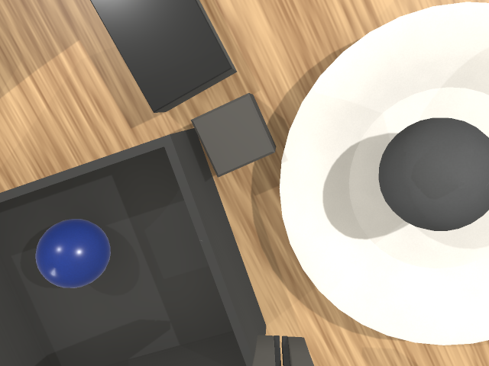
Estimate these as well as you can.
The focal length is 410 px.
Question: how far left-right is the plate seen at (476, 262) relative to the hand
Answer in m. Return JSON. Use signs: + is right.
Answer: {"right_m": 0.118}

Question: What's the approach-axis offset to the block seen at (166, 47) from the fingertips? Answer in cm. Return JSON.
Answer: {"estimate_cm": 6.8}

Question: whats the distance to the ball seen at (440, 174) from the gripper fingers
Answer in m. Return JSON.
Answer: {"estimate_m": 0.099}

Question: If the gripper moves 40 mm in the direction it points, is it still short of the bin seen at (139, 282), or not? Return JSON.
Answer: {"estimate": true}

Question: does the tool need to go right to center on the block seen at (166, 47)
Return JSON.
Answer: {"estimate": false}

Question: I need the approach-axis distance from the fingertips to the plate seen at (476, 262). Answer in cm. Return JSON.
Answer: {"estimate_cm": 8.2}

